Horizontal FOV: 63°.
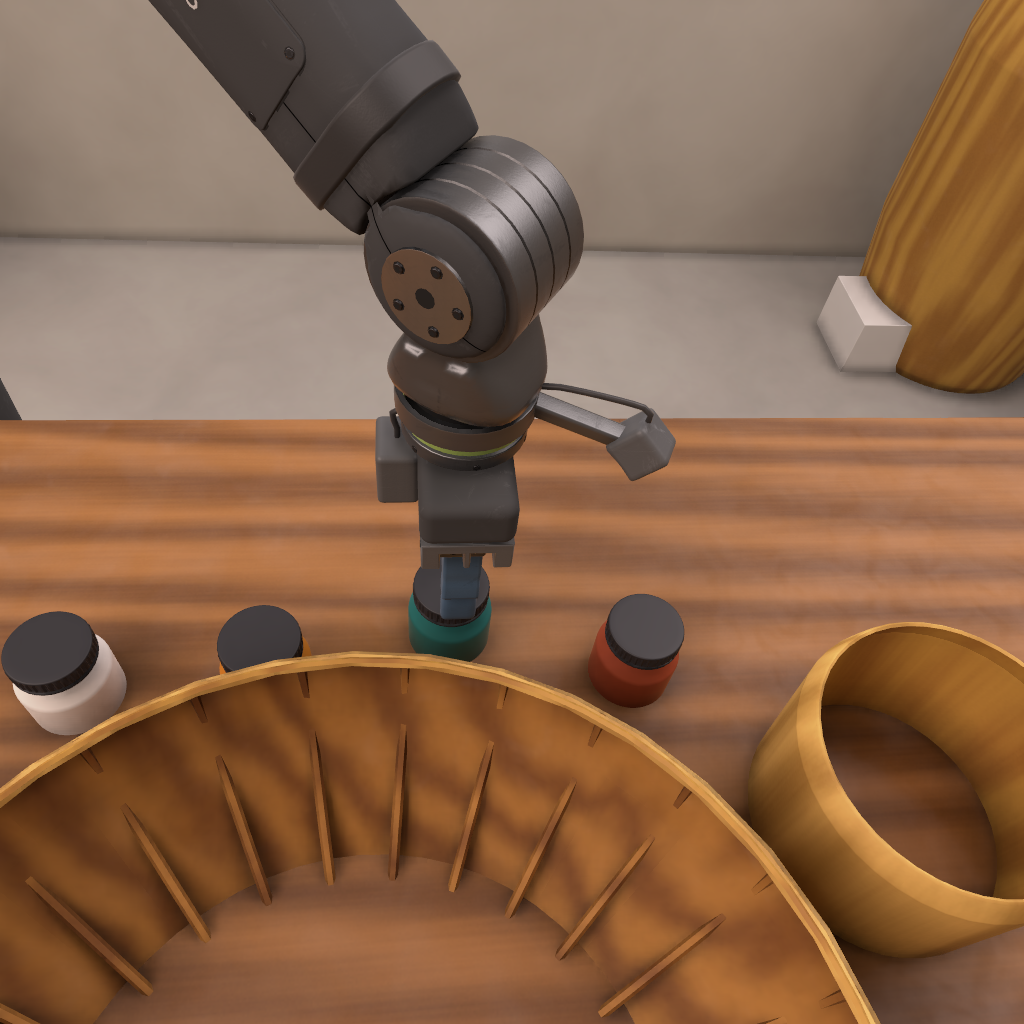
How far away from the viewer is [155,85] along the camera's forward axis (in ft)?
5.777

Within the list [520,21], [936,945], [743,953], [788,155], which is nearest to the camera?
[743,953]

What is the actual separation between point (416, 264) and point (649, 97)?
180.9 centimetres

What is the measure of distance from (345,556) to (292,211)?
1641 millimetres

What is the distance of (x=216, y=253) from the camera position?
2035mm

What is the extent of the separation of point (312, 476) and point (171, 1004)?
0.365 metres

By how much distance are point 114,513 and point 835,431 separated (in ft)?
1.982

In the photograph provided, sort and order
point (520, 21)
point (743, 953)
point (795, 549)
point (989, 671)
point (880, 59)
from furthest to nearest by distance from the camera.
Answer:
point (880, 59) → point (520, 21) → point (795, 549) → point (989, 671) → point (743, 953)

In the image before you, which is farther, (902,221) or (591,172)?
(591,172)

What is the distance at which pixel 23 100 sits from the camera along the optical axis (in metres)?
1.760

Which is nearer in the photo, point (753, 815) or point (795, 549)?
point (753, 815)

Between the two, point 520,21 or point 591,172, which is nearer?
point 520,21

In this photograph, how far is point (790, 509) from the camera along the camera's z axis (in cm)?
68.7

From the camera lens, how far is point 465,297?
311 mm

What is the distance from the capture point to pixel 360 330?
1.907 metres

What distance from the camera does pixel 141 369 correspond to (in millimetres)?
1768

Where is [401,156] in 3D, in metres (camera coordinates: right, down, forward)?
(-0.040, -0.128, 0.300)

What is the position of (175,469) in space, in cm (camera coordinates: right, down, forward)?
(-26.4, -3.3, 65.5)

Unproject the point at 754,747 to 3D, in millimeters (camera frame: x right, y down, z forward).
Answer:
(161, 156, 554)

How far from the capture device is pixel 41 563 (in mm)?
592

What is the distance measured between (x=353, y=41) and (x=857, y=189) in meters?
2.148

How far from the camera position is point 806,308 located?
211.1cm

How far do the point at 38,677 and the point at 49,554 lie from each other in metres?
0.150
